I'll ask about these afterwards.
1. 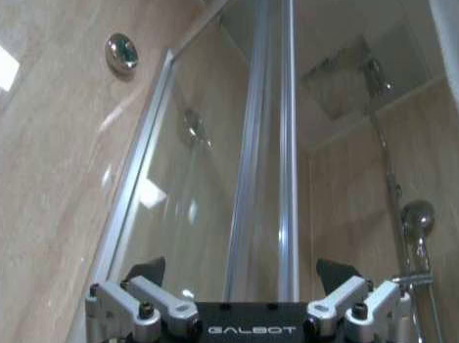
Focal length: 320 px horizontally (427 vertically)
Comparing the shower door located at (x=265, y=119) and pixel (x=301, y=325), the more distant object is the shower door located at (x=265, y=119).
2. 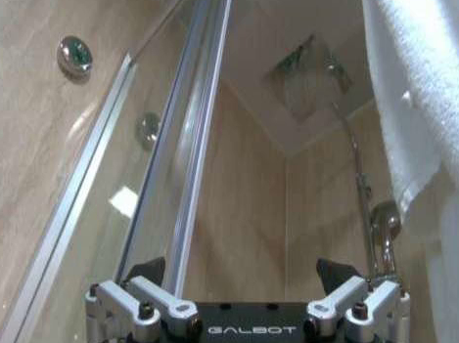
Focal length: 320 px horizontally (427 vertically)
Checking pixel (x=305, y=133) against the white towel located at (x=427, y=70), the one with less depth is the white towel located at (x=427, y=70).
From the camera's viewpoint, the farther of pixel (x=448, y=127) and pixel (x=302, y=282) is pixel (x=302, y=282).
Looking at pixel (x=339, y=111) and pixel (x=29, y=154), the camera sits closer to pixel (x=29, y=154).
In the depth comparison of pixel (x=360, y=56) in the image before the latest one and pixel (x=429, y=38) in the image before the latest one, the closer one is pixel (x=360, y=56) in the image before the latest one.
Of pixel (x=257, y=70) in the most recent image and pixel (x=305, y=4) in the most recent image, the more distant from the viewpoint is pixel (x=257, y=70) in the most recent image.
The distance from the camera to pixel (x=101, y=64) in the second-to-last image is 32.0 inches.
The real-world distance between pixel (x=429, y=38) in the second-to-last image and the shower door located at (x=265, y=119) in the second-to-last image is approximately 40.6 inches.
